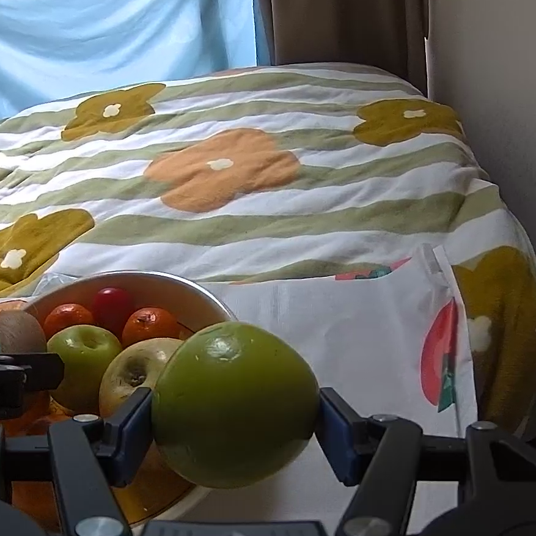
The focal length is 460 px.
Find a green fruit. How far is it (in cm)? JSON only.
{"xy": [233, 408], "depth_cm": 11.3}
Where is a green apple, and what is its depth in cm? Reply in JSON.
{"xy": [88, 347], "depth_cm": 25.3}
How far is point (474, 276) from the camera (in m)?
0.52
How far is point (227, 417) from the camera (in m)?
0.11
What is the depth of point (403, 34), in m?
1.14
